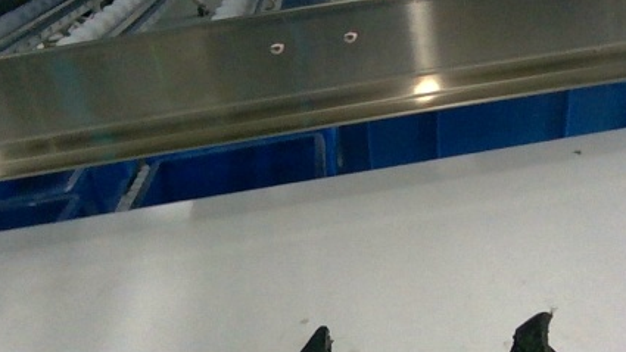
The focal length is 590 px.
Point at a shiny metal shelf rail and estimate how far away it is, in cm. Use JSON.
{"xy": [616, 19], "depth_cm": 45.4}
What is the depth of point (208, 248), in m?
0.505
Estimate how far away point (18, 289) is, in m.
0.494
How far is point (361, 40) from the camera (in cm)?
44.2
